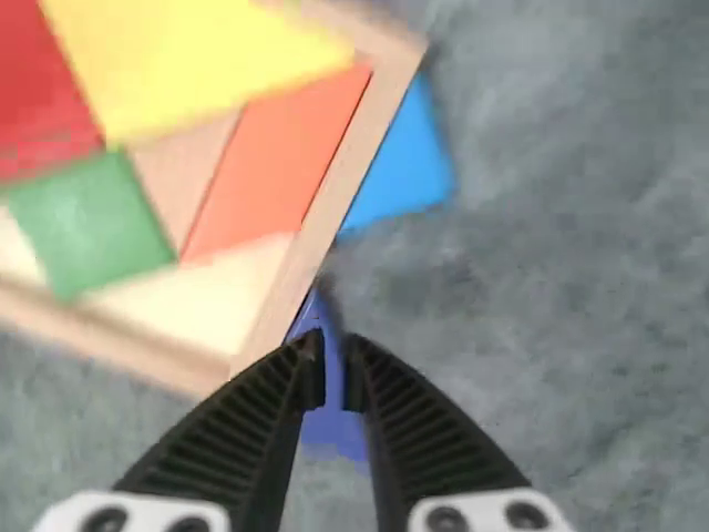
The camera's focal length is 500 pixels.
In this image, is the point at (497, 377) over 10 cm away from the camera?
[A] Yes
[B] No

[A]

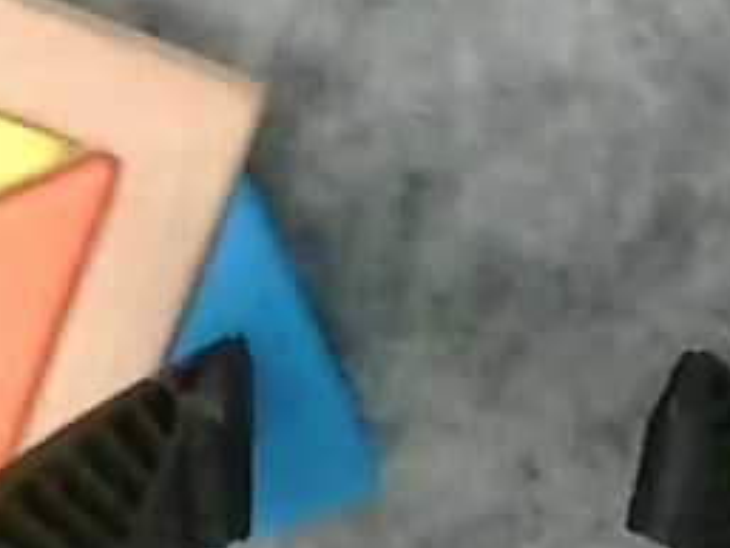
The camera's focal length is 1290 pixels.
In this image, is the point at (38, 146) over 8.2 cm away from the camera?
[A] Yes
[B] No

[A]

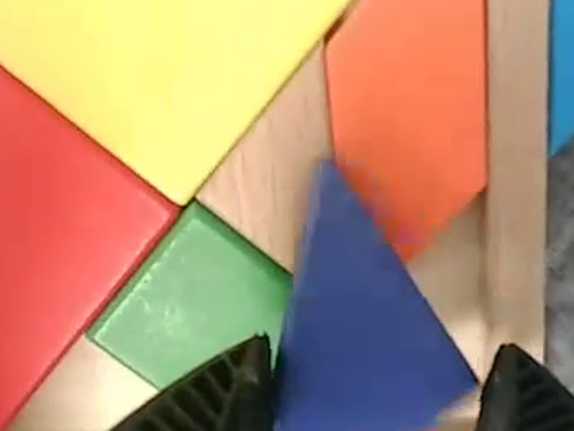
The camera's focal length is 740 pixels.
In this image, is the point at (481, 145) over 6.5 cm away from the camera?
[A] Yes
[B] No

[A]

